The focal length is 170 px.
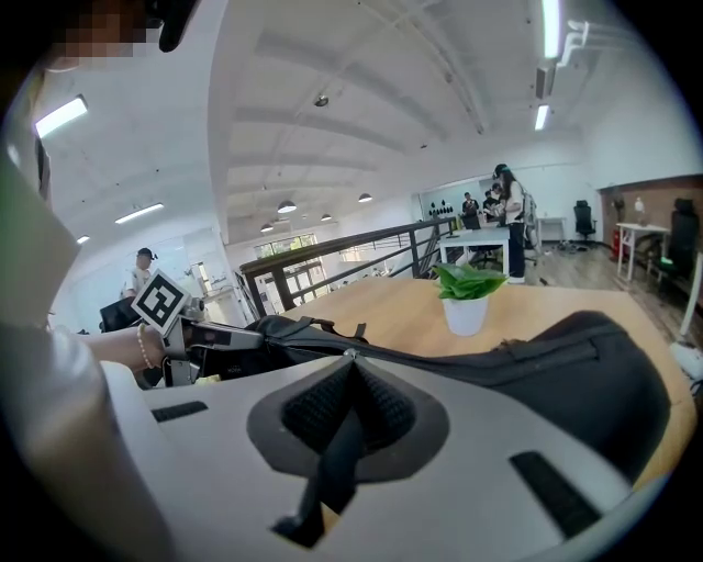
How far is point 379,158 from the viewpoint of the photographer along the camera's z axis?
5.229 metres

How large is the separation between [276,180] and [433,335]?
6000 millimetres

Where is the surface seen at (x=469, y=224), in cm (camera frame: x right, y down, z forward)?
(227.3, -102.6, 276.9)

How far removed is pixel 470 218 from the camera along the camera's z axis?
2.739 meters

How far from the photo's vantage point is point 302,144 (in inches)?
137.96

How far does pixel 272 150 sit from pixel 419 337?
4.963 metres

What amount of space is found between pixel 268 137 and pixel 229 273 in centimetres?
379.9

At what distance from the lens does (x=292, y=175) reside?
4.700 m

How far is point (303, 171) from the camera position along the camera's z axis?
4.725m

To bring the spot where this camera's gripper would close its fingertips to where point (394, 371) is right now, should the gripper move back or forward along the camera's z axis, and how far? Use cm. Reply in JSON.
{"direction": "back", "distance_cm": 1.9}

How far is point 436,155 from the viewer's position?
457.7cm

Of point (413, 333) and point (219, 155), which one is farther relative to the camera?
point (219, 155)

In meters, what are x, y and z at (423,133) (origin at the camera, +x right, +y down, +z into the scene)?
(2.131, -4.340, 3.853)

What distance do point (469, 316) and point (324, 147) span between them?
528.1 centimetres

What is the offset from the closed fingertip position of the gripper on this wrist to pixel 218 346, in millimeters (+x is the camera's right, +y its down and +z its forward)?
(-174, 40, 71)

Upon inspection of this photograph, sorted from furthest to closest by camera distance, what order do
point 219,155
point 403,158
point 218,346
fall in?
point 403,158
point 219,155
point 218,346

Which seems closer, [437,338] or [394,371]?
[394,371]

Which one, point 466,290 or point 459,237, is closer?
point 466,290

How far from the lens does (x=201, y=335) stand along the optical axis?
16.9cm

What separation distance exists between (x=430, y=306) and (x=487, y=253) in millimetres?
3216

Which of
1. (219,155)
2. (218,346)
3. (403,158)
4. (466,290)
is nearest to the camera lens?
(218,346)

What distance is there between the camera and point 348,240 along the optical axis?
109.6 centimetres

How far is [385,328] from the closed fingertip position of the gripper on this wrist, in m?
0.354

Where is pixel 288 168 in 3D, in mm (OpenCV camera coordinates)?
(-1928, -3261, 4285)

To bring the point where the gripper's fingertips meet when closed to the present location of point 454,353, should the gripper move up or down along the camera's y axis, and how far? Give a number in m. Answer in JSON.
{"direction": "down", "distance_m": 0.098}

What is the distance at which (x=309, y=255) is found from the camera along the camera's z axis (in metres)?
0.919

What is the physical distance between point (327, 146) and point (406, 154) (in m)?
3.155
